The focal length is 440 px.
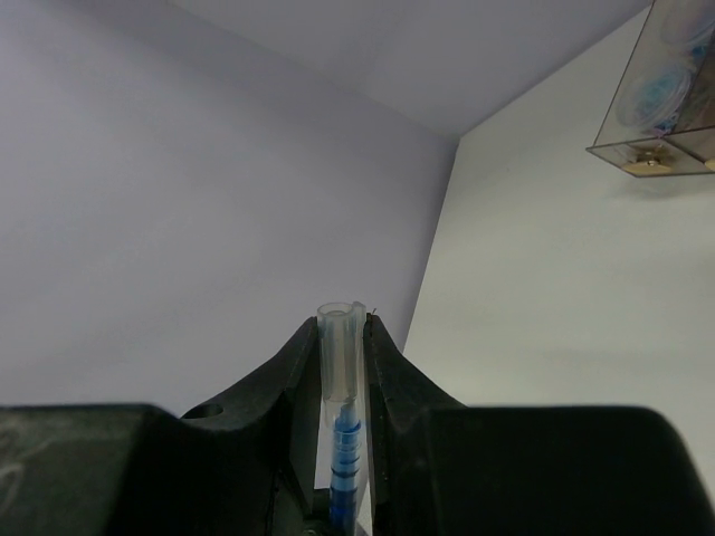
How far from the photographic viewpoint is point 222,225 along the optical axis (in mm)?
697

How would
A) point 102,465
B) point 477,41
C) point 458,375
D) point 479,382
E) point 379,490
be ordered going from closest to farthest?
point 102,465, point 379,490, point 479,382, point 458,375, point 477,41

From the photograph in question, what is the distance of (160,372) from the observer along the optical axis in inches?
25.23

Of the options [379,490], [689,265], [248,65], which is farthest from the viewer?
[248,65]

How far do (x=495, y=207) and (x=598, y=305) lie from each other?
264mm

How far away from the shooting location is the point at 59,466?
0.031 metres

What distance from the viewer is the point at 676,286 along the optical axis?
342 mm

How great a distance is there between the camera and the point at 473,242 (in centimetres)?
66.1

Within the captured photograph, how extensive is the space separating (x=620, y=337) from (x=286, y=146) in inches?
22.72

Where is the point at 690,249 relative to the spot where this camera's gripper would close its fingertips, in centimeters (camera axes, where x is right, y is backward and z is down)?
(26.5, -19.3, -3.6)

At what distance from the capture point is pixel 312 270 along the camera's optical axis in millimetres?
737

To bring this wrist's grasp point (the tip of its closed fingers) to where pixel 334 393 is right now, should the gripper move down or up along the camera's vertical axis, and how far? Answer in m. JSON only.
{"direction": "down", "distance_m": 0.020}

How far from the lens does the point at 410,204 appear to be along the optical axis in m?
0.814

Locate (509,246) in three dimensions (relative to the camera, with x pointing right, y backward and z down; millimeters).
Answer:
(195, -569, -32)

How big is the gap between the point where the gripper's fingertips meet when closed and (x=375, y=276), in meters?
0.625

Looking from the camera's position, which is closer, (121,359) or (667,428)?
(667,428)

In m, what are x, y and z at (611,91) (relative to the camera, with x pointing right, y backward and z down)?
(0.286, -0.495, -0.205)

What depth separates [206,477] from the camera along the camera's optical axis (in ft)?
0.147

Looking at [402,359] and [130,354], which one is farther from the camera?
[130,354]

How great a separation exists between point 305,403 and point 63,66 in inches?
30.44

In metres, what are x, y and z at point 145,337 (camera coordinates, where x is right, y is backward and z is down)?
(-0.312, -0.640, 0.097)

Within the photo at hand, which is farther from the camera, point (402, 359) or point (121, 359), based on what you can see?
point (121, 359)

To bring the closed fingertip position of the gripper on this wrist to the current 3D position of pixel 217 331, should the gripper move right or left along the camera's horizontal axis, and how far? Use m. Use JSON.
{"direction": "left", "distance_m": 0.212}

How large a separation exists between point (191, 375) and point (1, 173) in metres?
0.383

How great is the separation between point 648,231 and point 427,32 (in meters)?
0.425

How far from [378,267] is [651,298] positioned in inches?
18.43

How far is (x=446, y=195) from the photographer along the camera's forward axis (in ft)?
2.673
